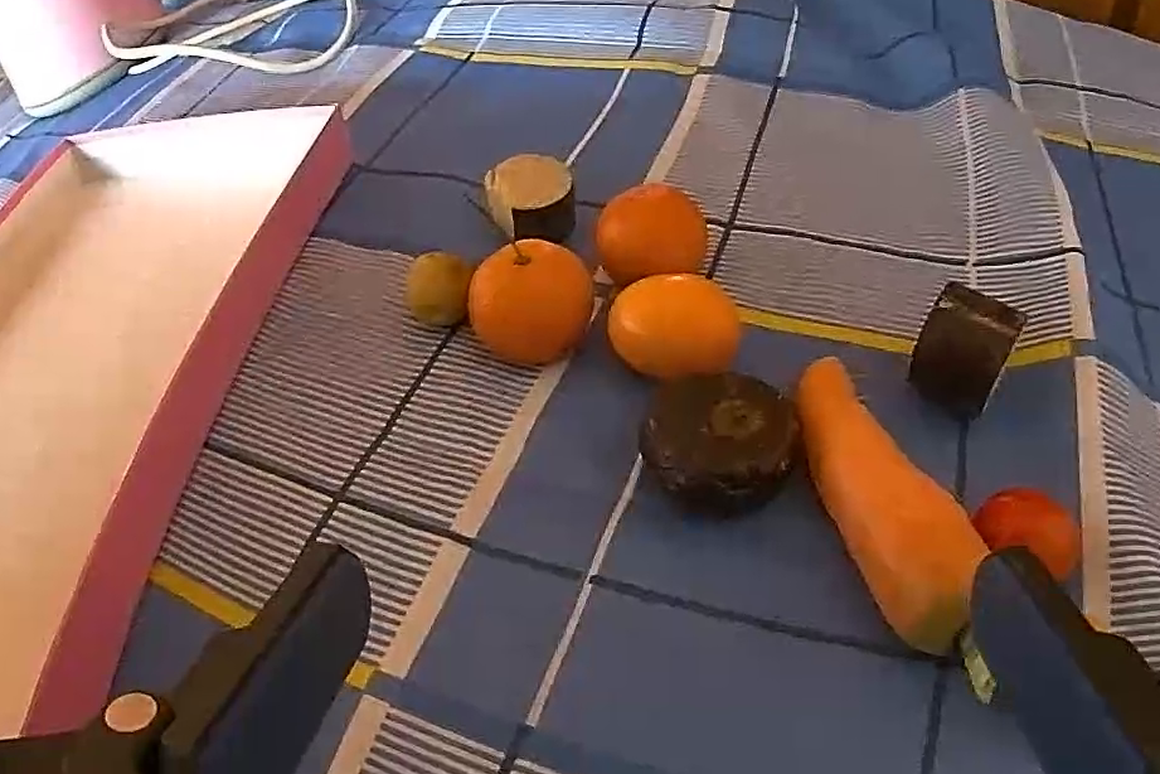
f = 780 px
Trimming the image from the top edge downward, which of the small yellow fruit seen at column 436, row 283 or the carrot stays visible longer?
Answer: The carrot
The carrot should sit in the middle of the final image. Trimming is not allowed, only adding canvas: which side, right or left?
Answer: Right
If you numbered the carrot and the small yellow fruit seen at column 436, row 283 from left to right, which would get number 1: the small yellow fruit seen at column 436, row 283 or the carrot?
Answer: The small yellow fruit
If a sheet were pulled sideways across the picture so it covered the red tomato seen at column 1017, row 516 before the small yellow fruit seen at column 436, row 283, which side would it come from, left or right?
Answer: Right
